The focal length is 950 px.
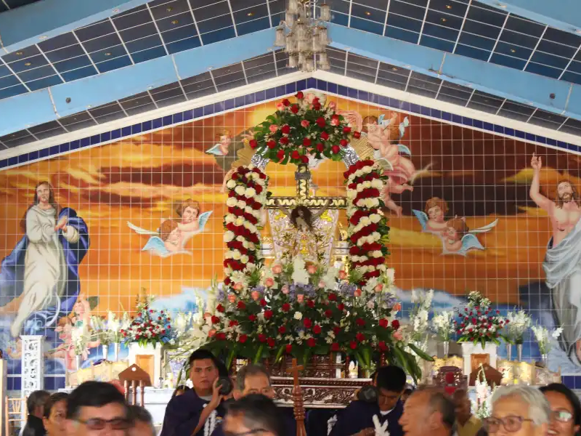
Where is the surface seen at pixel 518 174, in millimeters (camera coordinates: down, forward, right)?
(-744, 16161, 3869)

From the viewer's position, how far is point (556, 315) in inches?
620

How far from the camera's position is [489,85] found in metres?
14.4

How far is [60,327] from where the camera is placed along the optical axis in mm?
15731

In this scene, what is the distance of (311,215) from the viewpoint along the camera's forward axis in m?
8.49

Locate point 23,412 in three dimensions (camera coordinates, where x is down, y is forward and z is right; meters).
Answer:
(2.95, 14.44, -4.06)

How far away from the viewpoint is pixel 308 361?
6.88 m

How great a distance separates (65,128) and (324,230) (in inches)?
223

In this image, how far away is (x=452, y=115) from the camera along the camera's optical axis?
53.6 ft

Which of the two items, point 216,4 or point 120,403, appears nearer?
point 120,403

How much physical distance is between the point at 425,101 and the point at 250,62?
3081 mm

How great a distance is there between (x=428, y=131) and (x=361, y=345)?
32.0 feet

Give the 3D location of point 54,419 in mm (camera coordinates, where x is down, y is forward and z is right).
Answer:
(1010, 4759, -1184)

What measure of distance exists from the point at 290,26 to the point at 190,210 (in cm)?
547

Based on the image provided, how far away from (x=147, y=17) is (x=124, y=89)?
2009 millimetres

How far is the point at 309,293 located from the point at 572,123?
9.83 meters

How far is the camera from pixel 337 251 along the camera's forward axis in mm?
14382

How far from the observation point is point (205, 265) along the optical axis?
1608cm

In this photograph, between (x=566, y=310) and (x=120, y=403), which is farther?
(x=566, y=310)

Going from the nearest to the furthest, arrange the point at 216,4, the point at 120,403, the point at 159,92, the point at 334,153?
1. the point at 120,403
2. the point at 334,153
3. the point at 216,4
4. the point at 159,92

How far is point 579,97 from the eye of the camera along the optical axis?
1444cm

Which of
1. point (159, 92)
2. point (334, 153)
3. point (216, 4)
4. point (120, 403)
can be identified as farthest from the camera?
point (159, 92)
